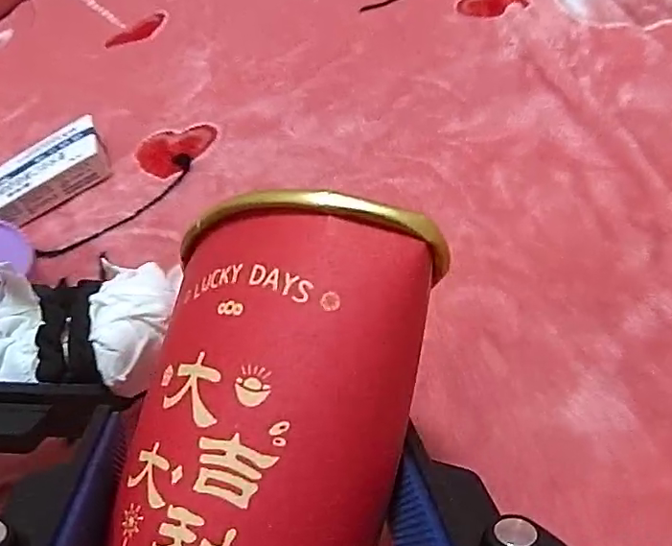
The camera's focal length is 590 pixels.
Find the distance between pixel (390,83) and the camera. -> Roughly 29.8cm.
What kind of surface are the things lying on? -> A soft, pinkish-red blanket
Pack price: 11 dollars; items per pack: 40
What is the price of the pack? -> The pack costs 11 dollars.
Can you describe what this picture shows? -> A gripper is around a red paper cup with gold lettering, above a pinkish-red blanket with a white box and a white and black bundle off to the left.
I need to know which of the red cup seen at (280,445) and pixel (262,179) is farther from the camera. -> Pixel (262,179).
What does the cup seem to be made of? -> Paper or card
